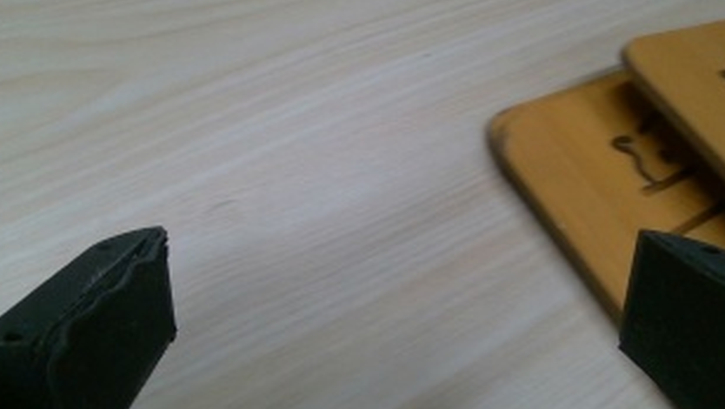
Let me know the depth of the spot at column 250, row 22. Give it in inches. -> 7.4 in
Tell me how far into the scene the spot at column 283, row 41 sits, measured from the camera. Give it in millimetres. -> 187 mm
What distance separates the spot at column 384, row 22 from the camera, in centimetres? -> 20.2 cm
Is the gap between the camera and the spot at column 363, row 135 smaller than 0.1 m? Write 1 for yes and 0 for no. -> 0
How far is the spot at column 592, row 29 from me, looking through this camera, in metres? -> 0.222 m
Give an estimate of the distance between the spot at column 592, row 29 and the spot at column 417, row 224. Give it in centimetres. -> 13.1 cm
